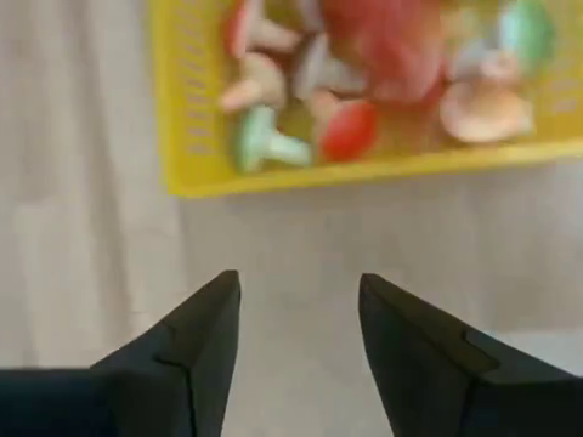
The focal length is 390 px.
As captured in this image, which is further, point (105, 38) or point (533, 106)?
point (105, 38)

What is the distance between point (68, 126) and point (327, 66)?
175 mm

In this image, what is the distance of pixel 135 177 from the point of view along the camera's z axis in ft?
0.739

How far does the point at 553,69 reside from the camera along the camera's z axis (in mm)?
143

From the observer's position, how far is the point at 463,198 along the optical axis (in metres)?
0.169

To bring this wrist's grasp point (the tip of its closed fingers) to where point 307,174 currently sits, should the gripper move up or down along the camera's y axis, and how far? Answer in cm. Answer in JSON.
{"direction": "up", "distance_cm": 3.4}

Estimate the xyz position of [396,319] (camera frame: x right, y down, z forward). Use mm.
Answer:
(22, 21, 84)

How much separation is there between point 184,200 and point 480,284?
0.492ft

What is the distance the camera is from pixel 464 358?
0.213 ft

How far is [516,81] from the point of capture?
0.454 feet

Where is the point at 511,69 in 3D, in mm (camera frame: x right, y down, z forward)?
(73, -49, 135)

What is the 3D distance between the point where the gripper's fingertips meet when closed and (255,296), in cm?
9.9

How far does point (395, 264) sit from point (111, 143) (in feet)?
0.575

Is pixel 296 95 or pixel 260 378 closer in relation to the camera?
pixel 296 95

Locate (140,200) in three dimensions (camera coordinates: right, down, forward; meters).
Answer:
(-0.088, -0.010, 0.225)

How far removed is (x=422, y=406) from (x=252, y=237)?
0.452ft

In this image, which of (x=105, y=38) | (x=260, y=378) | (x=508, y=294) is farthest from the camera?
(x=105, y=38)

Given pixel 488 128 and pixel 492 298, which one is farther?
pixel 492 298

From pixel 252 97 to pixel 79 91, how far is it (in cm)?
13.4

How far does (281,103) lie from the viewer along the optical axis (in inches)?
6.97

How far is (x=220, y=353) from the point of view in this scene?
0.252 feet

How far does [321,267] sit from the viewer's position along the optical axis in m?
0.191

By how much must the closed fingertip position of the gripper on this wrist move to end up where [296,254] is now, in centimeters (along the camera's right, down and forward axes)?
(-0.1, -0.2, 8.5)

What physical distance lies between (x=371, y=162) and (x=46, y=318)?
0.236 m

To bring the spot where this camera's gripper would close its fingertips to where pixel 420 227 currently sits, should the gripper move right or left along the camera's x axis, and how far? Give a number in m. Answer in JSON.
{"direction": "right", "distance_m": 0.052}

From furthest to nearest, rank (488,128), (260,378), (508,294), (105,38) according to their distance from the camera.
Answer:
(105,38)
(260,378)
(508,294)
(488,128)

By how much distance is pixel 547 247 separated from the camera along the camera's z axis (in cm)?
16.0
